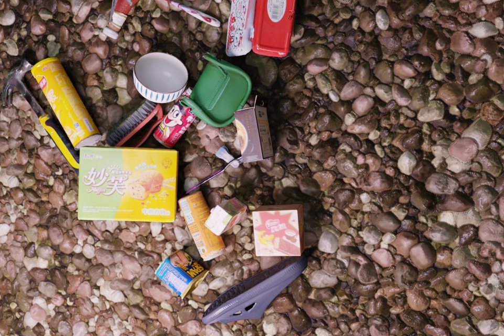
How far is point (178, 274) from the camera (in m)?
1.032
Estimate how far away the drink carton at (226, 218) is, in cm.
100.5
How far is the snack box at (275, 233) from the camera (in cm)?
99.6
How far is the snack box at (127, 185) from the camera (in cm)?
104.7
